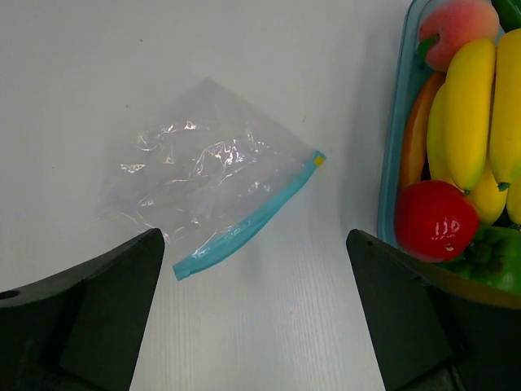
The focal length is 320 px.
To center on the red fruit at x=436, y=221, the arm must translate right.
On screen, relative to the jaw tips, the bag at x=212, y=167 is higher.
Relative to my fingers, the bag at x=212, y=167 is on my left.
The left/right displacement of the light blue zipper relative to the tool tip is 0.9cm to the left.
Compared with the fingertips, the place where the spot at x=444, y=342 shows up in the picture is lower.
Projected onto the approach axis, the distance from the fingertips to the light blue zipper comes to 13.2cm.
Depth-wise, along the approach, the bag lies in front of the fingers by 19.4cm.
